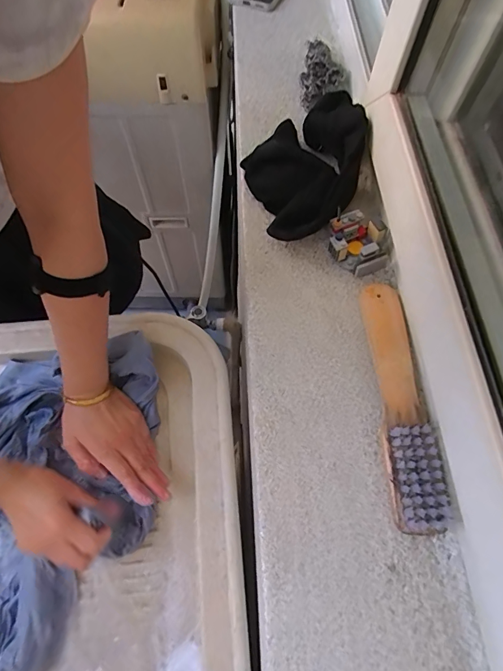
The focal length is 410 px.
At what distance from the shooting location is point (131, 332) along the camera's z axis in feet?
1.64

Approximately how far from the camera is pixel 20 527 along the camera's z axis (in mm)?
431

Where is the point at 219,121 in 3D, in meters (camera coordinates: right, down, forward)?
(-0.060, -0.395, 0.749)

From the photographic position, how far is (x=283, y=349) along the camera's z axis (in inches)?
14.47

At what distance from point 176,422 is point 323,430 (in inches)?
9.72

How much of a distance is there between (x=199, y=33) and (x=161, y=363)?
1.679ft

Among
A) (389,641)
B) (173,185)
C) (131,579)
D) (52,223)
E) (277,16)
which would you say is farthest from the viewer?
(173,185)

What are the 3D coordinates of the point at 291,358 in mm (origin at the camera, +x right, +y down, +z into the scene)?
(36, 21, 364)

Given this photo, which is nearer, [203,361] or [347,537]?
[347,537]

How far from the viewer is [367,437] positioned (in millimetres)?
333

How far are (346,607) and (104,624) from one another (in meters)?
0.34

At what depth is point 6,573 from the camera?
0.47 meters

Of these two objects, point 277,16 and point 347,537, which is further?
point 277,16

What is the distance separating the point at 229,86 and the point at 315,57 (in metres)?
0.26

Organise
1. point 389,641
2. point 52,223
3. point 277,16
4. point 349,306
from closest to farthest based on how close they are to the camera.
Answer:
point 389,641 → point 52,223 → point 349,306 → point 277,16

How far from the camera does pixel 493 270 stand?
0.27 metres

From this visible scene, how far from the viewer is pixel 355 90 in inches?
18.71

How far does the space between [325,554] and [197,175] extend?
2.357 ft

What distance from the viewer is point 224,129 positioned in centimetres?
75.8

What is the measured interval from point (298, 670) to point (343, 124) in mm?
460

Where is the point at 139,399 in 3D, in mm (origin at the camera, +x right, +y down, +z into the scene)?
(-139, 80, 504)

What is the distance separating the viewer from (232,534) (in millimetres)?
423

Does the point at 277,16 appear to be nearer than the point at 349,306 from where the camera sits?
No
